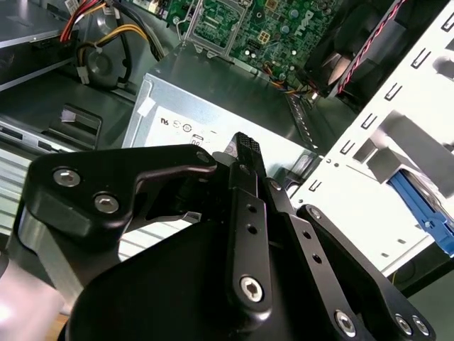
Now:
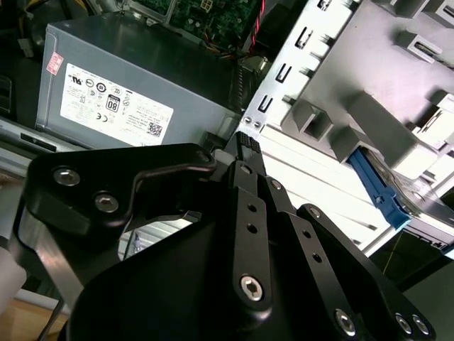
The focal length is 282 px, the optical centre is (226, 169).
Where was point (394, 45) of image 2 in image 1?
[438, 74]
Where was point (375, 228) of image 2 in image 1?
[404, 242]
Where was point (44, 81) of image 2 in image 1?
[133, 122]
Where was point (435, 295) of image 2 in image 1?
[443, 300]
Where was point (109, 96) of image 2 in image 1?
[193, 135]
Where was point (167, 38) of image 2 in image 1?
[227, 69]
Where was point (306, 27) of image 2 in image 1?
[396, 82]
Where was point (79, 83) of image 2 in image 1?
[167, 124]
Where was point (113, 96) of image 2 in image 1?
[197, 135]
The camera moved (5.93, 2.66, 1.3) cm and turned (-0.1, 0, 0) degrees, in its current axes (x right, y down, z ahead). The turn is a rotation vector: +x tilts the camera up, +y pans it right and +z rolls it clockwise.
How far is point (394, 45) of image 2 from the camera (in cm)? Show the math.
Match in image 1: (438, 74)
Lens distortion: small
With the camera's turn undone = (438, 74) rotated by (0.1, 0, 0) degrees = (438, 73)
Parallax in x = 438 − 394 = 44 px
Pixels from centre = 438 − 226 = 212 px
Depth = (focal length × move right − pixels from centre × move ahead) / parallax = (282 × 5.93 − 212 × 1.3) / 44 = (1672.26 − 275.6) / 44 = 1396.66 / 44 = 31.7 cm
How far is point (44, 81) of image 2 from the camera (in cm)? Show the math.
Match in image 1: (133, 122)
Lens distortion: small
With the camera's turn undone = (133, 122) rotated by (0.1, 0, 0) degrees = (133, 121)
Parallax in x = 133 − 44 = 89 px
Pixels from centre = 133 − 226 = -93 px
Depth = (focal length × move right − pixels from centre × move ahead) / parallax = (282 × 5.93 − (-93) × 1.3) / 89 = (1672.26 − (-120.9)) / 89 = 1793.16 / 89 = 20.1 cm
